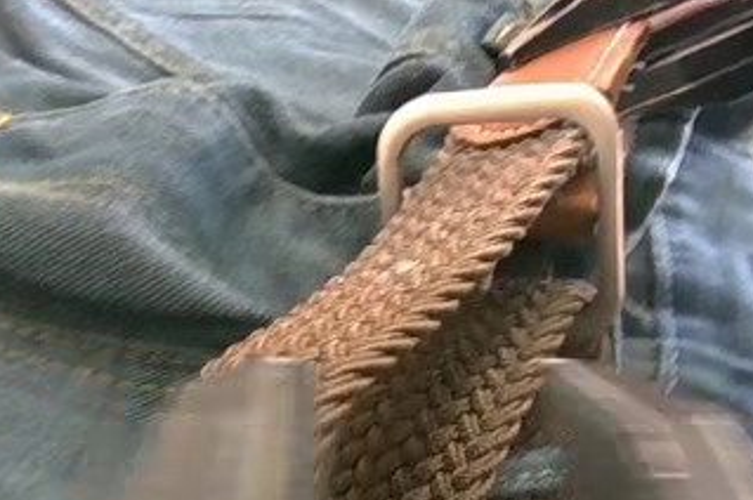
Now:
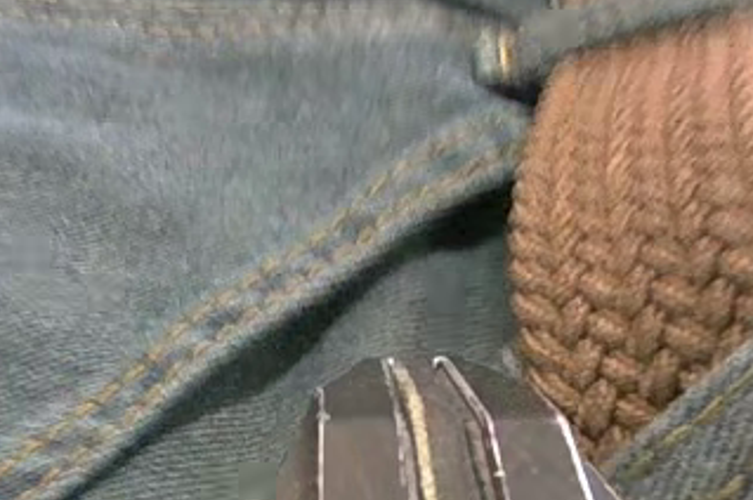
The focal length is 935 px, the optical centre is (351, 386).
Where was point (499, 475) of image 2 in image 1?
moved
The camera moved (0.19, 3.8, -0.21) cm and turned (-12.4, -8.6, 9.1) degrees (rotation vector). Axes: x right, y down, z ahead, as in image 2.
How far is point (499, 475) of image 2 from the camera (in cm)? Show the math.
Match in image 1: it moved, so can't triangulate
Depth by eye ≈ 6.6 cm
